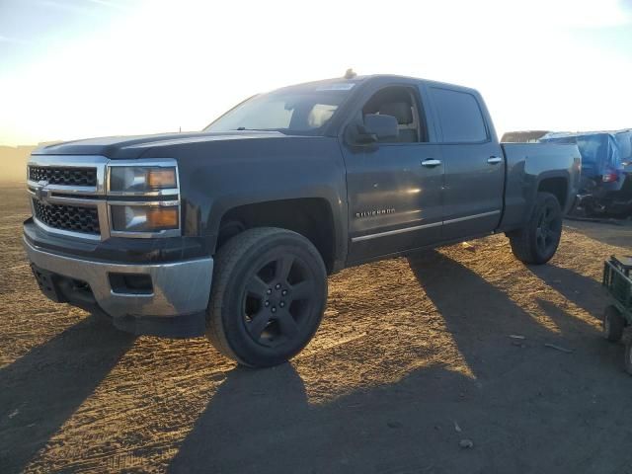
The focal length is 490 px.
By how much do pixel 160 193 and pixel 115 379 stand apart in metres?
1.27

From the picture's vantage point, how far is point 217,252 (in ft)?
9.98

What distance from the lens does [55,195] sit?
299 cm

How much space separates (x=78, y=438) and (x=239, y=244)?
1318 mm

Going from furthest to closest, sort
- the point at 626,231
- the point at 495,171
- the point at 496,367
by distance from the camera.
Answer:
the point at 626,231, the point at 495,171, the point at 496,367

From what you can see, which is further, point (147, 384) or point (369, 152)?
point (369, 152)

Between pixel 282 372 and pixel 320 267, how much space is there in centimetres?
75

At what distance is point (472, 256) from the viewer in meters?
6.62

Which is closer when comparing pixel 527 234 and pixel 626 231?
pixel 527 234

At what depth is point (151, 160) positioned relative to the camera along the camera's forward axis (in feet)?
8.71

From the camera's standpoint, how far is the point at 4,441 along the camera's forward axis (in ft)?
7.86

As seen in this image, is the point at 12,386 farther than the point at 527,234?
No

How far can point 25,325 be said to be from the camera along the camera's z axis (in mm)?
3939

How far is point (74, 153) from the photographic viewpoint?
2.91 metres

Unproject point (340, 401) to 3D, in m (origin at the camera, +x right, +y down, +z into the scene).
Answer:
(0.14, 0.93, 2.79)

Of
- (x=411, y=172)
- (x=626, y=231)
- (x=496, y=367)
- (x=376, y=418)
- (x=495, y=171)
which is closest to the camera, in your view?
(x=376, y=418)

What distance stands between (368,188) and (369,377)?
140 cm

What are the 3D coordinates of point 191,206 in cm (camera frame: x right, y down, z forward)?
(-69, -17, 273)

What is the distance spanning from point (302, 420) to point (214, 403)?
523 mm

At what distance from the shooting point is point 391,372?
315cm

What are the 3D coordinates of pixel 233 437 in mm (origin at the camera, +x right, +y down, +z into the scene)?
(-411, 1002, 2451)

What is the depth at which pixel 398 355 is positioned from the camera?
3.41 meters

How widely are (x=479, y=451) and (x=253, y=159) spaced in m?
2.04
